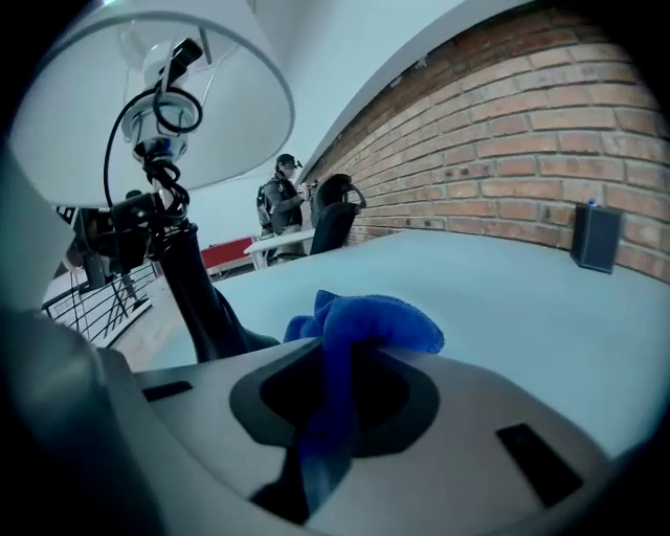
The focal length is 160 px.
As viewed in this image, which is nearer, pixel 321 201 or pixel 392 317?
pixel 392 317

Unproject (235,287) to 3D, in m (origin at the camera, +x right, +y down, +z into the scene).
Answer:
(-0.259, 0.064, 0.354)

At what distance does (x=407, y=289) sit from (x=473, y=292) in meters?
0.094

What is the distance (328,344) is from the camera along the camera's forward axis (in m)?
0.087

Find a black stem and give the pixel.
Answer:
(194, 277)

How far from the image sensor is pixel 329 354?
0.087 metres

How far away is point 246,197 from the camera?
127.81 inches

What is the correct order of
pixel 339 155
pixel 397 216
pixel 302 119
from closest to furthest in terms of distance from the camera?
pixel 397 216, pixel 339 155, pixel 302 119

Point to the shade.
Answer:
[236,120]

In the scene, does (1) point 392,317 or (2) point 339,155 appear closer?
(1) point 392,317

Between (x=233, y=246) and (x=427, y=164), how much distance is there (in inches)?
139.18

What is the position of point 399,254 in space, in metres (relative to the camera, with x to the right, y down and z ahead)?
(0.153, -0.018, 0.377)

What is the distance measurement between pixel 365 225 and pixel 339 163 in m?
0.555

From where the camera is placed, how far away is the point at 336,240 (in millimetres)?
575

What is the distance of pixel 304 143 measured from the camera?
1.348m

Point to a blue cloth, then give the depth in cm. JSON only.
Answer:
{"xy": [361, 331], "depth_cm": 9.1}

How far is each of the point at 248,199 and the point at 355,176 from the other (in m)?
3.308

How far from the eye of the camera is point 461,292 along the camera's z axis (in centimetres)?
18.1

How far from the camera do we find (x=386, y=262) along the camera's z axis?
34.2 centimetres

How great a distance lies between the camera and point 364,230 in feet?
3.508
